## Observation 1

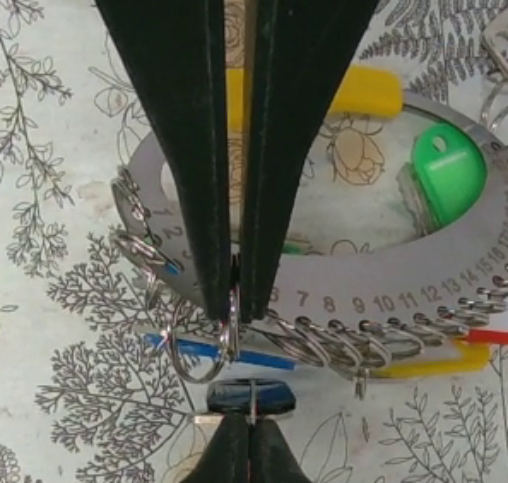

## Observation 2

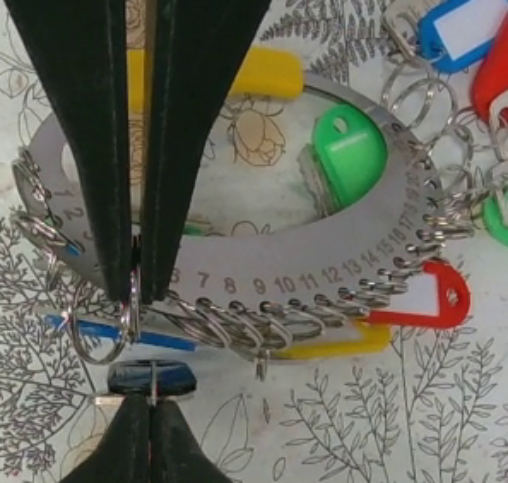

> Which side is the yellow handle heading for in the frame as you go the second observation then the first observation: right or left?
Right
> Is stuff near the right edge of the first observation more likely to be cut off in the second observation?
No
